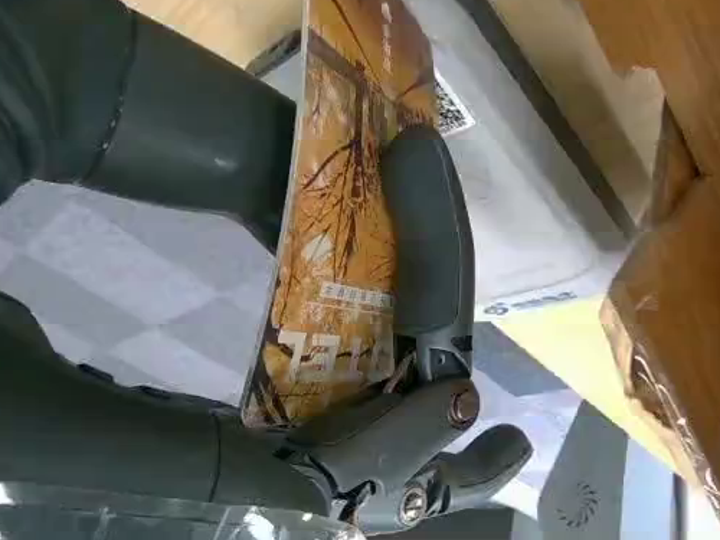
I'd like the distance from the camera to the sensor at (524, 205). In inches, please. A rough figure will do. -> 7
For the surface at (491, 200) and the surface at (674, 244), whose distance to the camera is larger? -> surface at (491, 200)
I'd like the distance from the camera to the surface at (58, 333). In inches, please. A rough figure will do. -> 101
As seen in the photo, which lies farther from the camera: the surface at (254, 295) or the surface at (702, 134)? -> surface at (254, 295)
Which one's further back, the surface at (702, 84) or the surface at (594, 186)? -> surface at (594, 186)
